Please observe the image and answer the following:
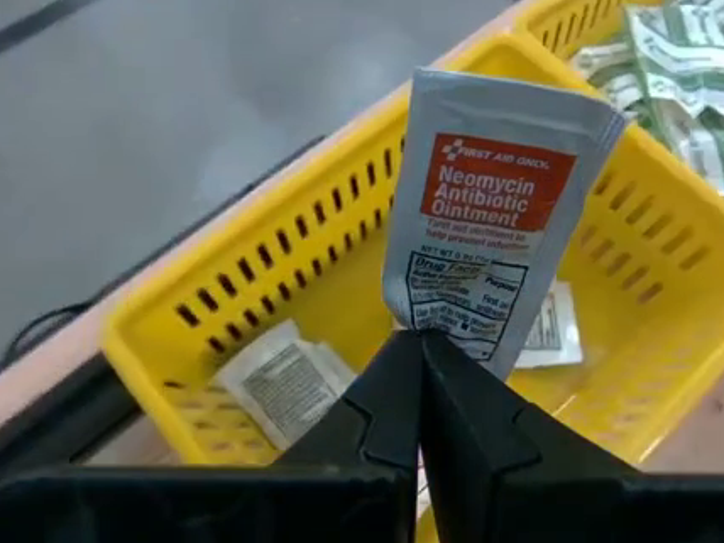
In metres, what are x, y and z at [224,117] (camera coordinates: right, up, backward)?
(-0.317, 0.354, -1.263)

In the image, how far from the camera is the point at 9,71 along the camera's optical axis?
1327 mm

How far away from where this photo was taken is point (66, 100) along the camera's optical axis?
1.288 meters

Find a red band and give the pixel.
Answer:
[489,217]

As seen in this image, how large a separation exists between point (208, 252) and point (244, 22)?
1.406 meters

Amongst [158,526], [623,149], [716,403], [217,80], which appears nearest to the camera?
[158,526]

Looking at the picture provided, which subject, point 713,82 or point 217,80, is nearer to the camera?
point 713,82

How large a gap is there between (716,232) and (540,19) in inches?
3.47

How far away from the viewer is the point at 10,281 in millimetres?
1105

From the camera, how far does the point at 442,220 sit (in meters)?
0.095

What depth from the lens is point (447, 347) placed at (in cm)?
9.8

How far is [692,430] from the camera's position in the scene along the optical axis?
18.2cm

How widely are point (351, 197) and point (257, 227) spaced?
34 millimetres

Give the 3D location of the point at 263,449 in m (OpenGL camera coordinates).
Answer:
(-0.030, -0.054, -0.166)

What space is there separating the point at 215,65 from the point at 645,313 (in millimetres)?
1329

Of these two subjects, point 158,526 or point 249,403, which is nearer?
point 158,526

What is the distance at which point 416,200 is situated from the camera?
0.094 meters

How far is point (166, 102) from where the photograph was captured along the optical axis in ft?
4.208
